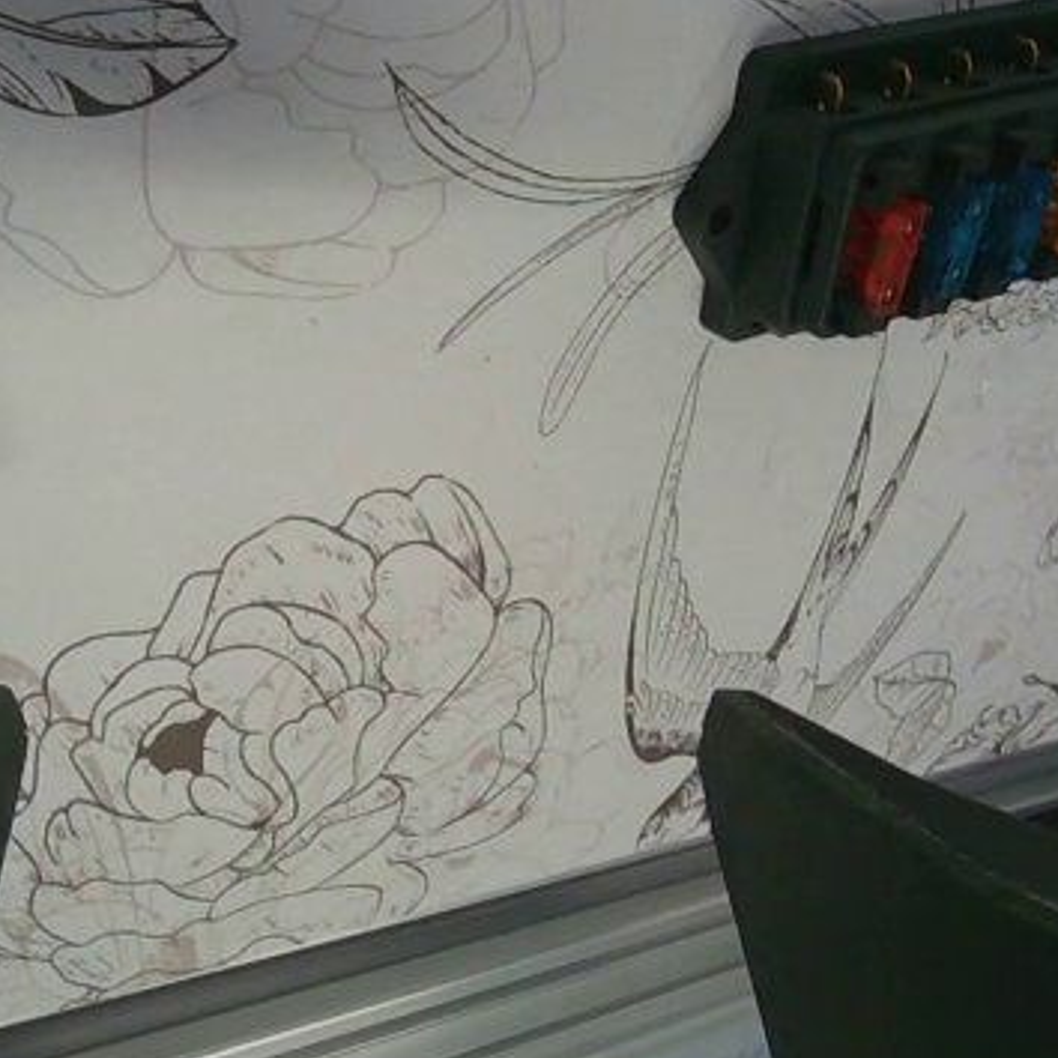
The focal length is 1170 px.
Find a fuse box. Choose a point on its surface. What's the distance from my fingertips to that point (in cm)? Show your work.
Where the fingertips would meet: pixel (322, 710), depth ~ 15.0 cm
Fuse box: pixel (930, 162), depth ~ 19.2 cm
Ahead = object depth - fingertip depth = 19.2 - 15.0 = 4.2 cm
Right of the fingertips ~ 9.9 cm
Down from the fingertips ~ -8.5 cm
Total distance = sqrt(ahead**2 + right**2 + down**2) = sqrt(4.2**2 + 9.9**2 + (-8.5)**2) = 13.7 cm
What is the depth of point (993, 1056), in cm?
8.1
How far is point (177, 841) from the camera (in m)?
0.241
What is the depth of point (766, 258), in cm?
20.6
